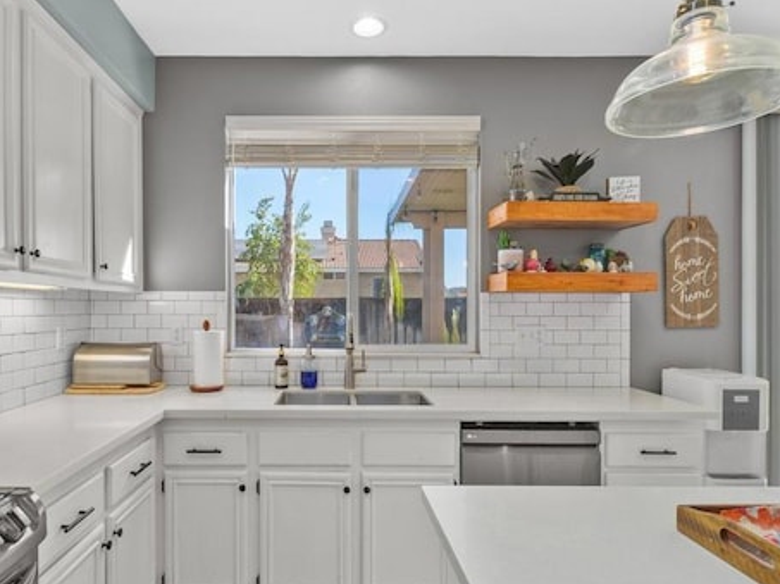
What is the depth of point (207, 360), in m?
2.922
